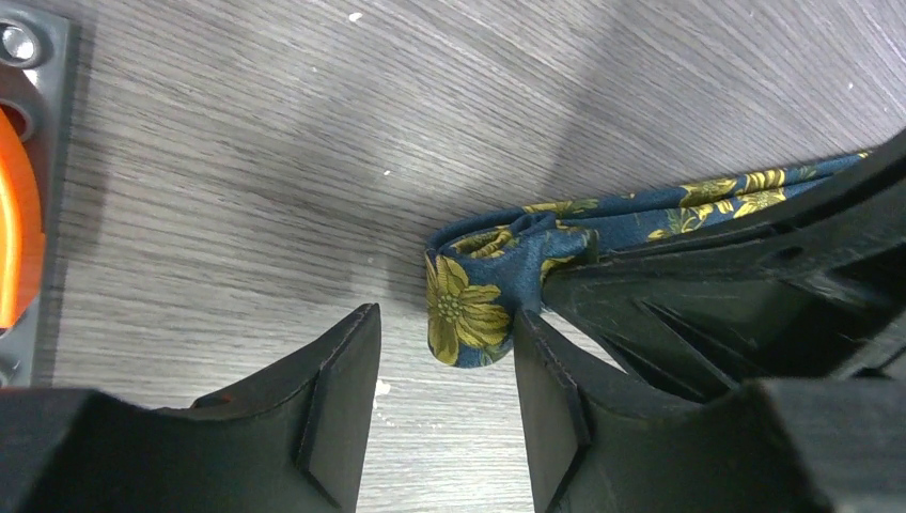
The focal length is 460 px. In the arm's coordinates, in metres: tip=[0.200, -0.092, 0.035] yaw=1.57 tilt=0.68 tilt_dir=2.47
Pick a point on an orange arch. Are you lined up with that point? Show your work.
Orange arch: at (27, 283)
Going straight down, the gripper lands at: (445, 314)
Gap right in the picture ≈ -0.100 m
Gap up in the picture ≈ 0.029 m
Picture right, in the arm's axes = (cos(yaw), sin(yaw)) = (cos(1.57), sin(1.57)) = (0.001, 1.000)
Picture up, in the arm's axes = (-sin(yaw), cos(yaw)) = (-1.000, 0.001)
Move = gap right × picture right + gap up × picture up = -0.100 × (0.001, 1.000) + 0.029 × (-1.000, 0.001) = (-0.029, -0.100) m
Goal = tip + move = (0.200, -0.092) + (-0.029, -0.100) = (0.171, -0.192) m
Distance to move = √((-0.029)² + (-0.100)²) = 0.104 m
Lined up (within 0.02 m)? 0.104 ≥ 0.02, so no
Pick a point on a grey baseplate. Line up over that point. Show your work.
Grey baseplate: at (35, 32)
Going straight down, the gripper lands at: (445, 314)
Gap right in the picture ≈ -0.087 m
Gap up in the picture ≈ 0.080 m
Picture right, in the arm's axes = (cos(yaw), sin(yaw)) = (cos(1.57), sin(1.57)) = (0.001, 1.000)
Picture up, in the arm's axes = (-sin(yaw), cos(yaw)) = (-1.000, 0.001)
Move = gap right × picture right + gap up × picture up = -0.087 × (0.001, 1.000) + 0.080 × (-1.000, 0.001) = (-0.080, -0.087) m
Goal = tip + move = (0.200, -0.092) + (-0.080, -0.087) = (0.120, -0.179) m
Distance to move = √((-0.080)² + (-0.087)²) = 0.118 m
Lined up before the move (within 0.02 m)? 0.118 ≥ 0.02, so no
